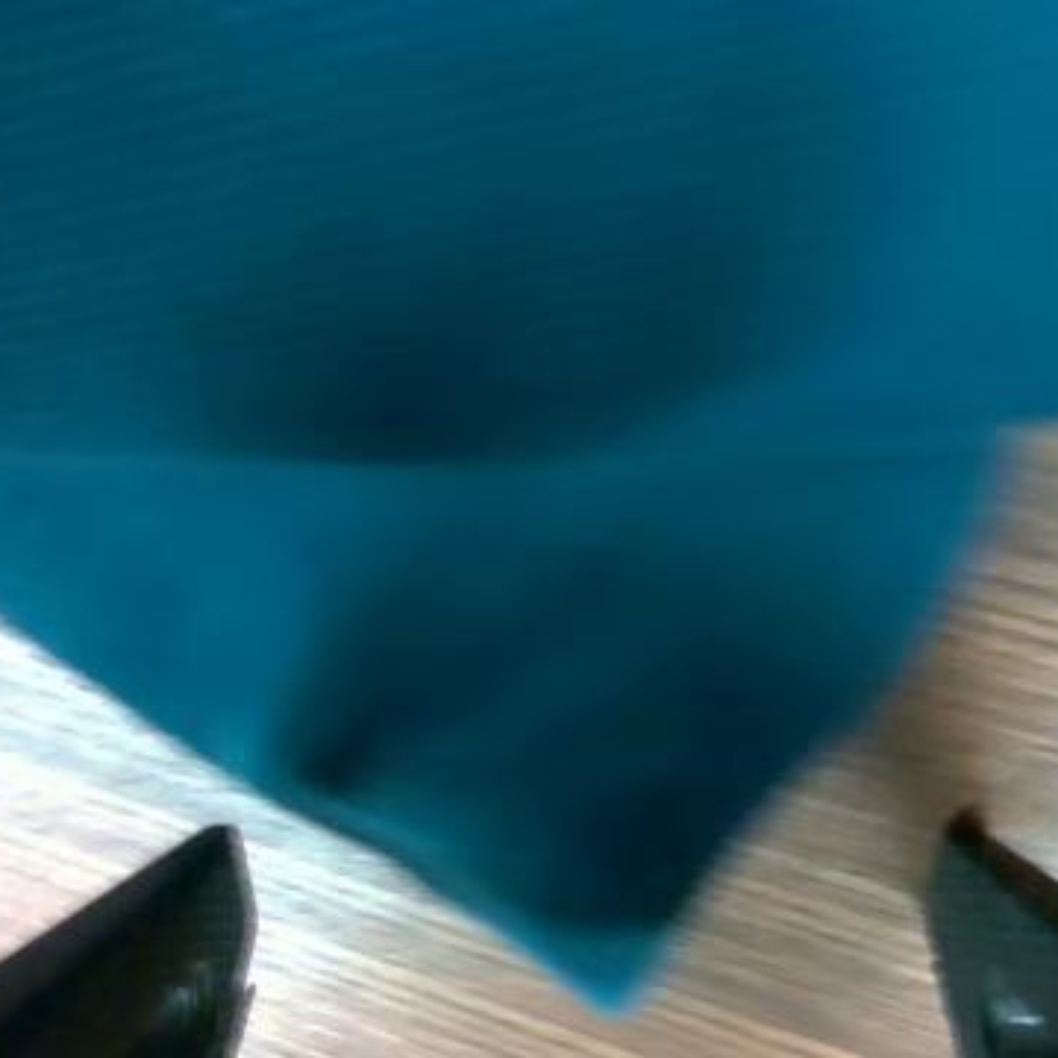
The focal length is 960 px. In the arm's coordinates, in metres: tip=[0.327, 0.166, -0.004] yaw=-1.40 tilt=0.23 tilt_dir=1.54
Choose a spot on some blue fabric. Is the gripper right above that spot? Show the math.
Blue fabric: at (427, 354)
Spot straight below the gripper: (631, 809)
Offset right in the picture ≈ -0.021 m
Offset up in the picture ≈ 0.048 m
Picture right, in the arm's axes = (cos(yaw), sin(yaw)) = (cos(-1.40), sin(-1.40)) = (0.170, -0.985)
Picture up, in the arm's axes = (-sin(yaw), cos(yaw)) = (0.985, 0.170)
Move = offset right · picture right + offset up · picture up = -0.021 · (0.170, -0.985) + 0.048 · (0.985, 0.170) = (0.044, 0.029) m
Target = tip + move = (0.327, 0.166) + (0.044, 0.029) = (0.371, 0.195) m
Distance to move = √(0.044² + 0.029²) = 0.053 m
Lined up (within 0.02 m)? 0.053 ≥ 0.02, so no
